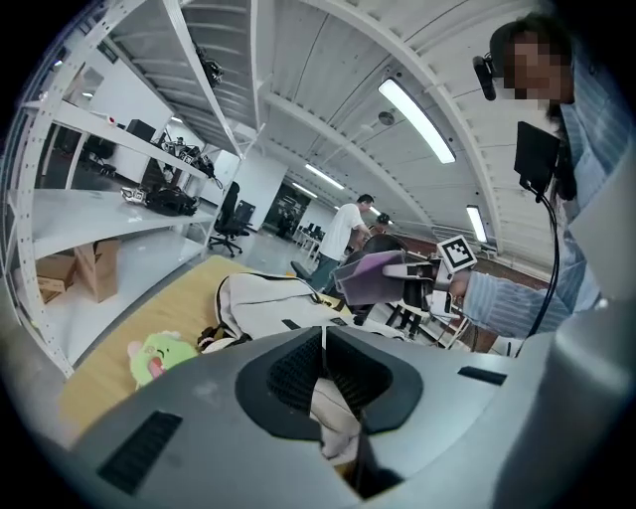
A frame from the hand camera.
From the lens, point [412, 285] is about 0.30 m away.
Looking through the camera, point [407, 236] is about 4.66 m away.
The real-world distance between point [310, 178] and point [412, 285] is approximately 5.17 m.
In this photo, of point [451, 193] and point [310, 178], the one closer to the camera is point [451, 193].
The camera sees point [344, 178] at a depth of 4.27 m.
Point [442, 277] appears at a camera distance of 0.24 m.
